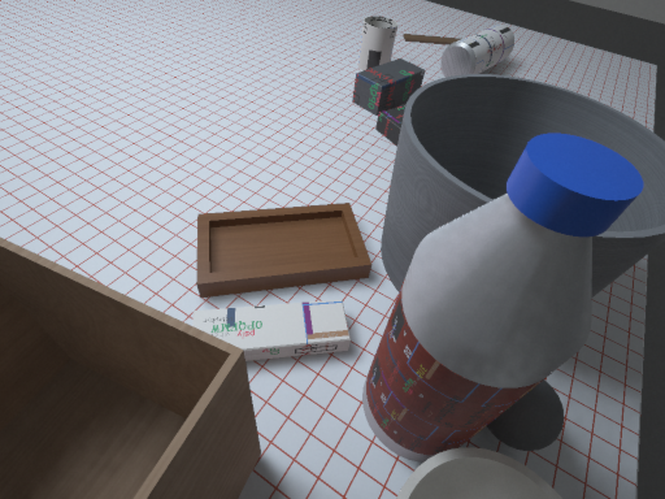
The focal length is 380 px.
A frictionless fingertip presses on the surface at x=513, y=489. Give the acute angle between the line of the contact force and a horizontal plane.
18 deg
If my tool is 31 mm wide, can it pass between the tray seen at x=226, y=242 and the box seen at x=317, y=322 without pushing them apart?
No
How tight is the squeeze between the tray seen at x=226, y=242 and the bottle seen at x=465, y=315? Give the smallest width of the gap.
65 mm
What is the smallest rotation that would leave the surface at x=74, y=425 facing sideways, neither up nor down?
90 deg
